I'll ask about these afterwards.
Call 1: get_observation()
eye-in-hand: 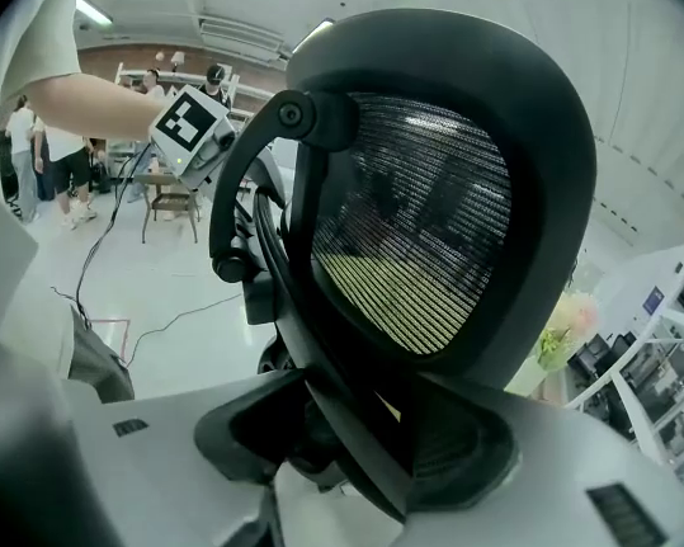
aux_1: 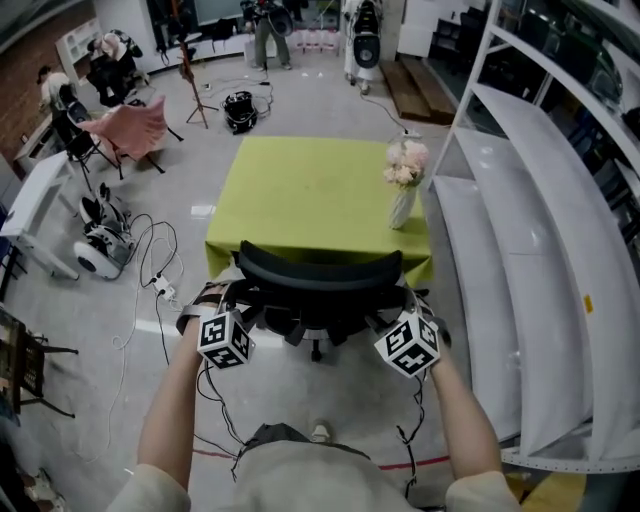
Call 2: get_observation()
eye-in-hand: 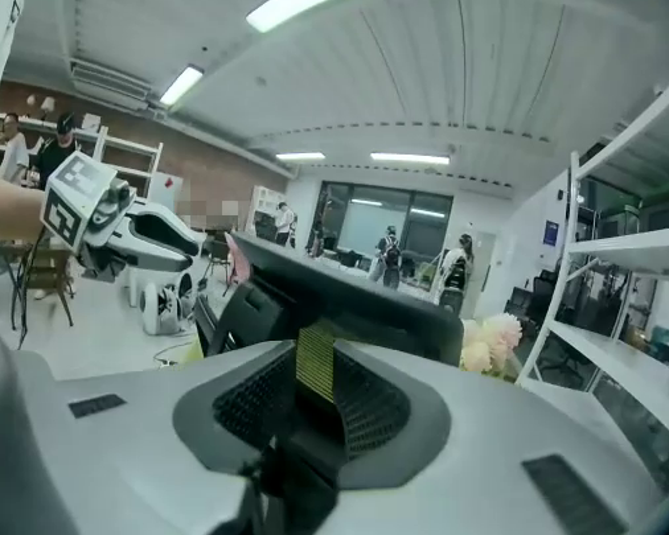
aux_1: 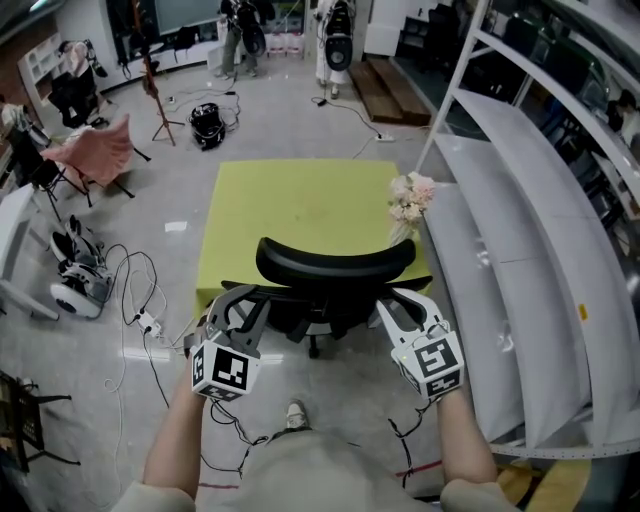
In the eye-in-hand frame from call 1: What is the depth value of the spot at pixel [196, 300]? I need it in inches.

approximately 47.9 in

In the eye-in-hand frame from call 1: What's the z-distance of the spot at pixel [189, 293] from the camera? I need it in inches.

approximately 48.5 in

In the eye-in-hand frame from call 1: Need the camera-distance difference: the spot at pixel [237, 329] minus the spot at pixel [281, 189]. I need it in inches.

approximately 36.8 in

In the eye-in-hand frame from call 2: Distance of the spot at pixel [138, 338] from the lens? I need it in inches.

approximately 45.7 in

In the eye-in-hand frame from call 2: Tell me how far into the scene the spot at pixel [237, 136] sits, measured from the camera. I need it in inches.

approximately 146.7 in

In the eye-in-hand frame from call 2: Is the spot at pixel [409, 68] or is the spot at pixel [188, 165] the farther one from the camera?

the spot at pixel [188, 165]

